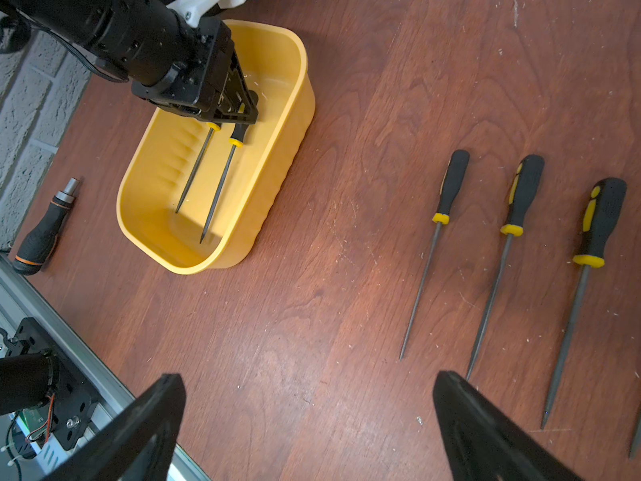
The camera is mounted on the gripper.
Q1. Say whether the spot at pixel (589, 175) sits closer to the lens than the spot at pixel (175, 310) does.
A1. Yes.

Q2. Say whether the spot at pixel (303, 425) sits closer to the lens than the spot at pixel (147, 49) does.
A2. No.

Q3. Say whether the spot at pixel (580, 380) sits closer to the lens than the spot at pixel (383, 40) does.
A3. Yes.

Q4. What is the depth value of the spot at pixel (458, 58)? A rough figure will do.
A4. 265 mm.

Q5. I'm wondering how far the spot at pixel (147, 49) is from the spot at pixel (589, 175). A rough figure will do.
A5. 352 mm.

